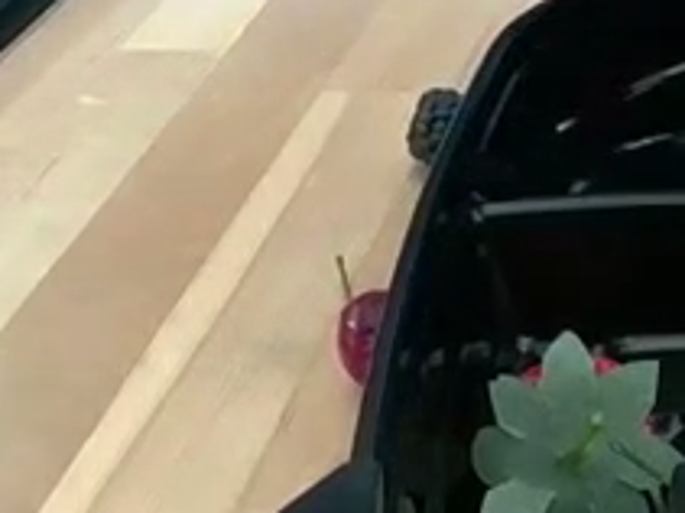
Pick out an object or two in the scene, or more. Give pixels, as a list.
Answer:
- red berry (365, 336)

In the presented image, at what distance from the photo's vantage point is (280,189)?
31.9cm

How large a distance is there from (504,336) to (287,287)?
70 millimetres

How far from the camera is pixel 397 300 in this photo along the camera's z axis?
0.197 m

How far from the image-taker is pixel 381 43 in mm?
378

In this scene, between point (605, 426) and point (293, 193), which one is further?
point (293, 193)

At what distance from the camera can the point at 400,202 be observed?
0.303 m

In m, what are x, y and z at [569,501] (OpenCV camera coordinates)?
(0.043, 0.047, 0.194)

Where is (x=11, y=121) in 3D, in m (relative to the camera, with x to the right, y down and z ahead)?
(-0.114, -0.046, 0.382)

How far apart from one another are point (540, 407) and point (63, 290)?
15.6cm

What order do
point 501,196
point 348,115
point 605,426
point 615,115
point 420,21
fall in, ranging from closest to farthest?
point 605,426
point 501,196
point 615,115
point 348,115
point 420,21

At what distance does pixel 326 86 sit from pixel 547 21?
0.356 feet

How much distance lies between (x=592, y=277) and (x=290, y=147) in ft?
0.431

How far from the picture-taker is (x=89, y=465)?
246 mm

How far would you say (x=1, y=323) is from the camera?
29.3 cm

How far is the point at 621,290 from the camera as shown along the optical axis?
0.233 metres

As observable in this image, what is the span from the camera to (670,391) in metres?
0.229

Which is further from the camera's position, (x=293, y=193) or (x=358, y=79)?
(x=358, y=79)
